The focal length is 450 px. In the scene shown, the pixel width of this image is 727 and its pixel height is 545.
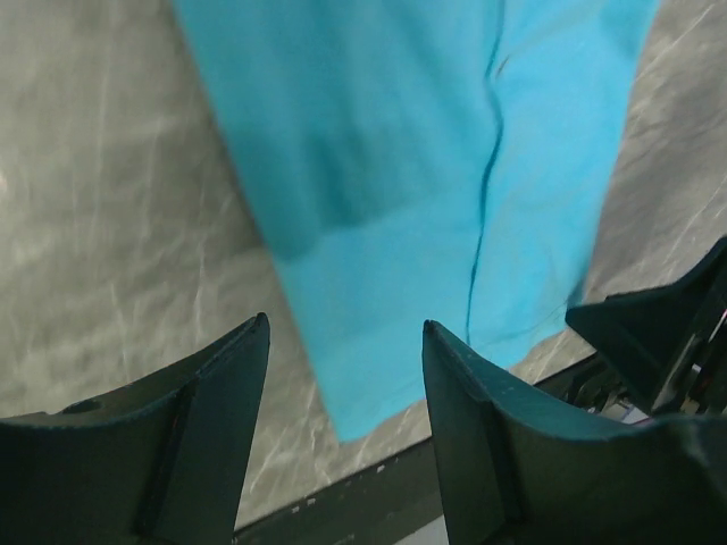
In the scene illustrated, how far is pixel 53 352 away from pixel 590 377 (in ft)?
1.330

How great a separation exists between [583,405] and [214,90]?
1.374ft

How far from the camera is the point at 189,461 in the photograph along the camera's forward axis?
0.276ft

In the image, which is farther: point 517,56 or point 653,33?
point 653,33

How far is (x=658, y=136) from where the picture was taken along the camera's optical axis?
0.277 metres

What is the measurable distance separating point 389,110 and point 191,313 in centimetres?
11.5

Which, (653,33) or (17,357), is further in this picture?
(653,33)

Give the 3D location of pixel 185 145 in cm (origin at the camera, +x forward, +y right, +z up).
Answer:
(14.9, -5.9, 4.4)

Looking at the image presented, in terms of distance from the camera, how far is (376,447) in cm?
29.9

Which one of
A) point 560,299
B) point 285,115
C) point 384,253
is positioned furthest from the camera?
point 560,299

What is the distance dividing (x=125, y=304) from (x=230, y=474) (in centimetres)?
8.8

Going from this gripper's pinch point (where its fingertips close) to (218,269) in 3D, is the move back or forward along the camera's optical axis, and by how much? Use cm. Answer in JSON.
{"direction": "forward", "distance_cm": 2.8}

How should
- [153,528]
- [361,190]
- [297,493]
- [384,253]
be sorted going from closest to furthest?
[153,528] < [361,190] < [384,253] < [297,493]

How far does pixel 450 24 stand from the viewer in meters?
0.172

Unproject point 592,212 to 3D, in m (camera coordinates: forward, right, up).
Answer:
(0.284, 0.148, 0.040)

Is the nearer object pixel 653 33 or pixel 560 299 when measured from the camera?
pixel 653 33

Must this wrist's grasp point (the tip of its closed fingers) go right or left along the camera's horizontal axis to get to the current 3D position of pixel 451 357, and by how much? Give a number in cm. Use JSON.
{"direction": "right", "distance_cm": 2.8}

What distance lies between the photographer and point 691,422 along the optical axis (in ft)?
0.109

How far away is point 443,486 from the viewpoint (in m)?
0.113

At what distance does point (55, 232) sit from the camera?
14.3 centimetres

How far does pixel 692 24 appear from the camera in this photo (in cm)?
24.0

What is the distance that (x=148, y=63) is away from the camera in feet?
0.435

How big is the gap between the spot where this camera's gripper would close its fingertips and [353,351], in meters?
0.093

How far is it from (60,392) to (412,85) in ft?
0.603

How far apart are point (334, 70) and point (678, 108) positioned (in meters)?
0.237

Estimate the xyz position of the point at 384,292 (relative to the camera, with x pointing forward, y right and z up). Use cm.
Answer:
(22.9, 1.2, -0.9)

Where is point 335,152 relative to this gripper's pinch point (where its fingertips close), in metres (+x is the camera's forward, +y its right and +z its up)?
(0.027, -0.005, 0.066)
